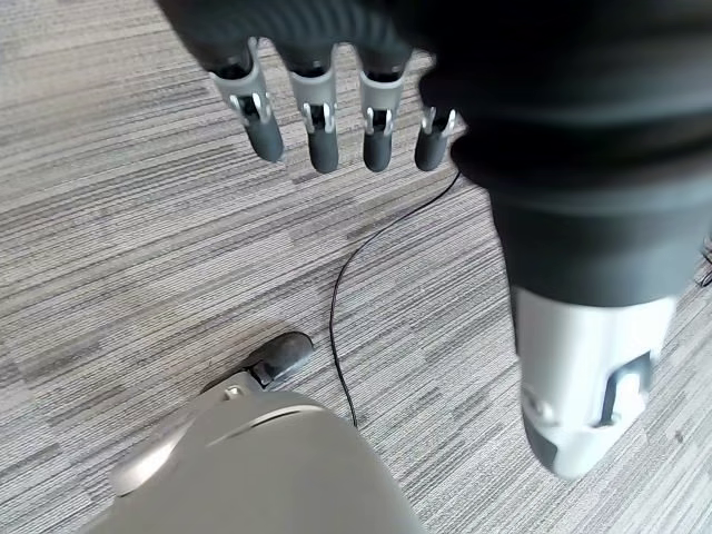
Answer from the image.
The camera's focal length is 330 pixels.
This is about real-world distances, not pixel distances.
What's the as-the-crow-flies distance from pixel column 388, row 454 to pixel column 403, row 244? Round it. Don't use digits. Thirty-nine centimetres
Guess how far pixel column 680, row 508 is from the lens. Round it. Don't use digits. Eighty-four centimetres
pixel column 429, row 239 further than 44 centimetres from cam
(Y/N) Y
